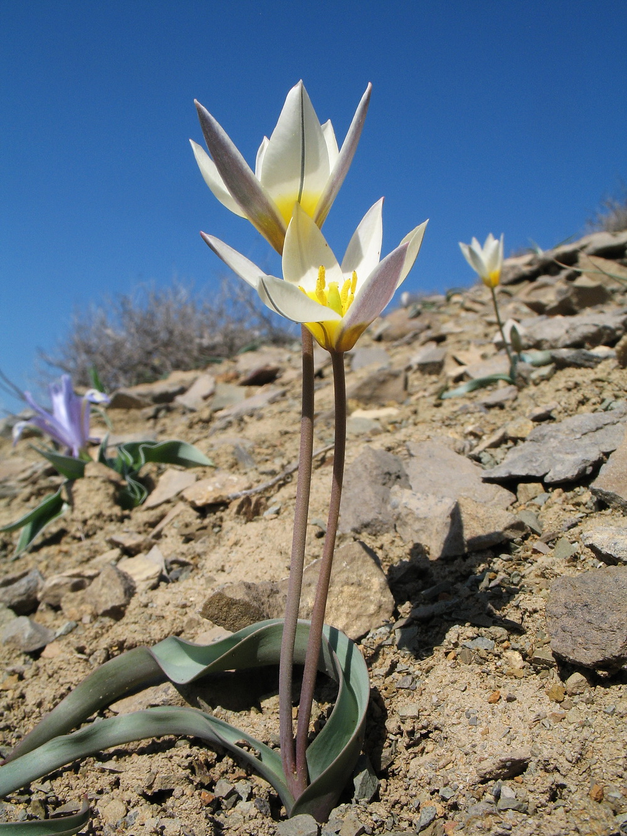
[request] What's the distance to the pink-tinged petal at pixel (x=242, y=180) from the camera position?
[reply] 0.191 m
[request] Is the pink-tinged petal at pixel (x=242, y=180) the larger one, or is the flower stem at pixel (x=295, y=569)?
[reply] the flower stem
[request] How wide does the purple flower at pixel (x=64, y=416) measure?
[reply] 0.060 m
[request] the depth at the purple flower at pixel (x=64, y=416)?
[reply] 0.460 m
[request] how far away is the bare twig at pixel (x=276, y=477) from the camera in this shot
[reply] 0.372 m
